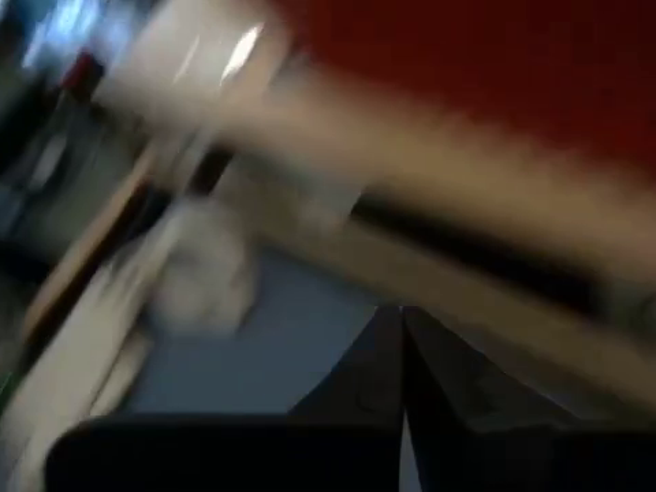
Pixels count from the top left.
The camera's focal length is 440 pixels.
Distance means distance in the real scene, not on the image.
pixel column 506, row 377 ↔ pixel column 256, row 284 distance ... 15.5 inches
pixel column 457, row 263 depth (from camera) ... 12.8 inches
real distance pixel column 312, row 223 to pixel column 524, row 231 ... 8.4 inches
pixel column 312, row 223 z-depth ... 17.2 inches
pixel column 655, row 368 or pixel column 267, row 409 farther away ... Pixel column 267, row 409
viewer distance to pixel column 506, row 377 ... 2.6 inches
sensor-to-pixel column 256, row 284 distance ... 17.6 inches
